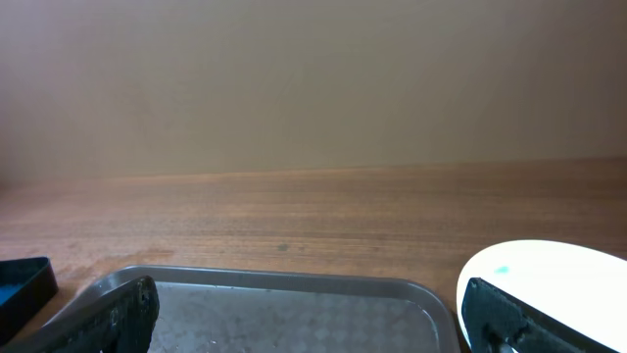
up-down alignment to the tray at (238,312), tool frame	20 cm down
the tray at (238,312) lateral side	Left
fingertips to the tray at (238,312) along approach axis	17 cm
